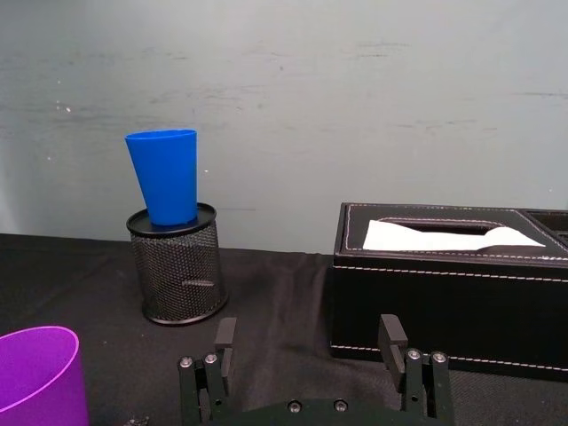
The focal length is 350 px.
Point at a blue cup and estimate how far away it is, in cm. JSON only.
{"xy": [164, 154], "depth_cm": 28.6}
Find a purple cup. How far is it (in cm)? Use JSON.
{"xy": [32, 406], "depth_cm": 15.2}
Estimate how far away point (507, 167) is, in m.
0.669
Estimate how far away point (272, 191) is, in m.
0.774
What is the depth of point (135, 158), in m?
0.293
